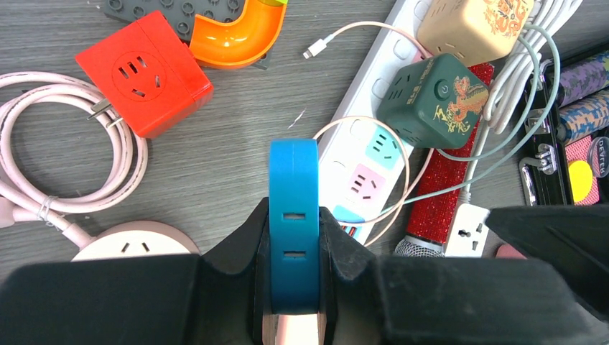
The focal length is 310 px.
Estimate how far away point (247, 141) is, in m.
0.28
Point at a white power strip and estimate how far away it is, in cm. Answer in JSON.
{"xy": [360, 159], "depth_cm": 27.7}
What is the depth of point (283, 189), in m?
0.10
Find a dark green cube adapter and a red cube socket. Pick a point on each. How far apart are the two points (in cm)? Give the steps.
Dark green cube adapter: at (437, 96), depth ≈ 22.5 cm
Red cube socket: at (140, 66), depth ≈ 19.3 cm
Offset in the image plane ≈ 20.0 cm
Depth offset = 22.5 − 19.3 = 3.2 cm
Distance = √(offset in the image plane² + depth offset²) = √(20.0² + 3.2²) = 20.3 cm
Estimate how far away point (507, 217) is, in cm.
21.2
